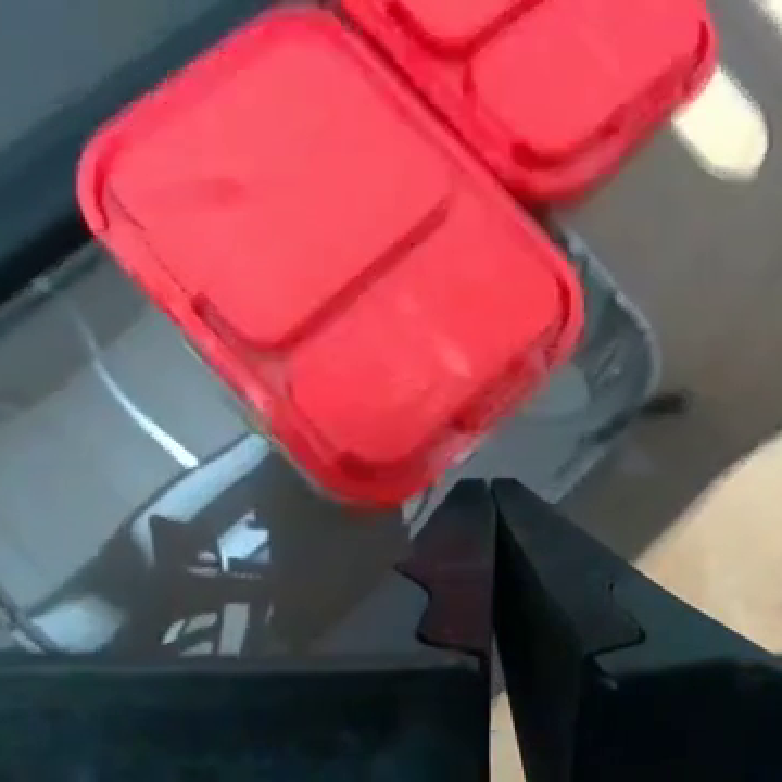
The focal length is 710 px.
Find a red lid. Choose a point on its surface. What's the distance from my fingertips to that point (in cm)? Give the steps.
Where the fingertips would meet: pixel (481, 520), depth: about 11.0 cm
Red lid: pixel (363, 285), depth: about 9.4 cm
Forward = object depth - fingertip depth = 9.4 - 11.0 = -1.6 cm
Right of the fingertips: about -1.7 cm
Down from the fingertips: about -3.4 cm
Straight-line distance = sqrt(forward^2 + right^2 + down^2) = sqrt((-1.6)^2 + (-1.7)^2 + (-3.4)^2) = 4.1 cm
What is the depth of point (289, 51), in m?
0.096
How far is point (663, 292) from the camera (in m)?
0.184
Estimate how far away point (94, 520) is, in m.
0.163
